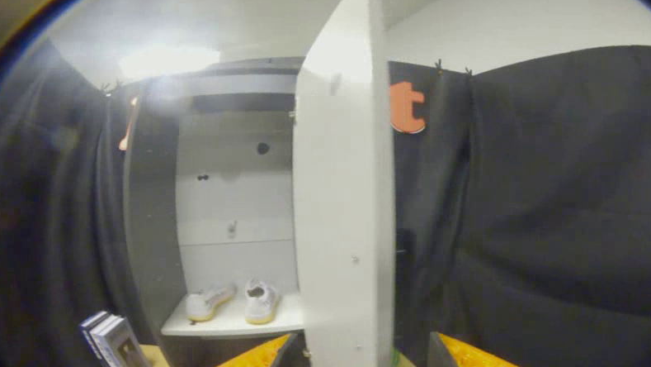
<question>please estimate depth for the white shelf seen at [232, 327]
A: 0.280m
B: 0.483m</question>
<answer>B</answer>
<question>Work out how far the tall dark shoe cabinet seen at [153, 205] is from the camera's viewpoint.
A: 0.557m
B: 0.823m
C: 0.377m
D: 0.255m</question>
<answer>A</answer>
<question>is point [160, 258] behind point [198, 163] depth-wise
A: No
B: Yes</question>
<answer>A</answer>
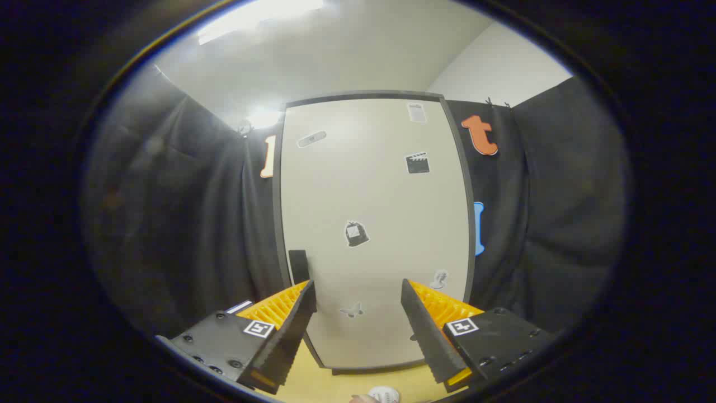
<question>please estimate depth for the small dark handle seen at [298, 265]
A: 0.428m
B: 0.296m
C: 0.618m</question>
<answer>B</answer>
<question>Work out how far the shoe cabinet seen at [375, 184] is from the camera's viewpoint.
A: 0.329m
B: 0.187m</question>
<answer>A</answer>
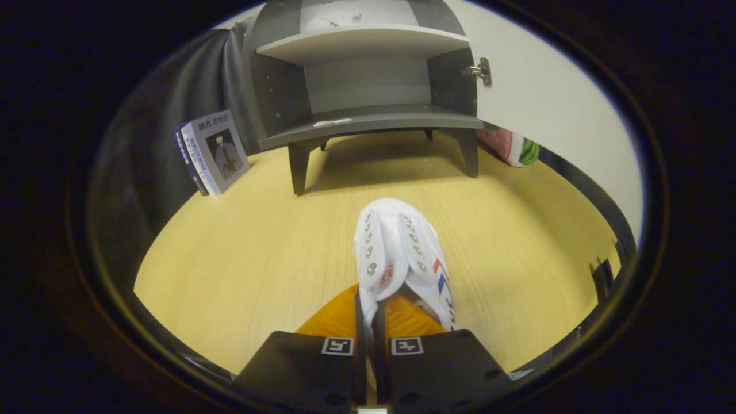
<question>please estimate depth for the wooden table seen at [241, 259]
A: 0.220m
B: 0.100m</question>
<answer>A</answer>
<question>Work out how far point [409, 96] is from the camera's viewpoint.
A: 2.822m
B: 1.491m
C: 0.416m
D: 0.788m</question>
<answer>C</answer>
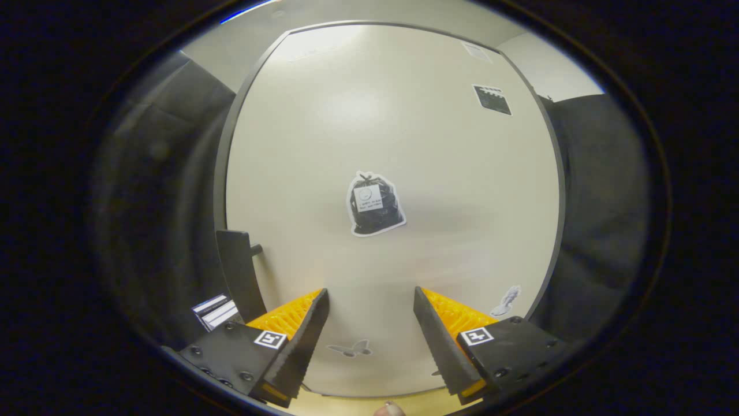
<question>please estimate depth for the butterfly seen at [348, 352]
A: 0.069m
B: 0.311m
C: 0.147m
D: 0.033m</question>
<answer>C</answer>
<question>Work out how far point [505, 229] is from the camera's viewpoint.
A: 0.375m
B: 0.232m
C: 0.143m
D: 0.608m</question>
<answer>C</answer>
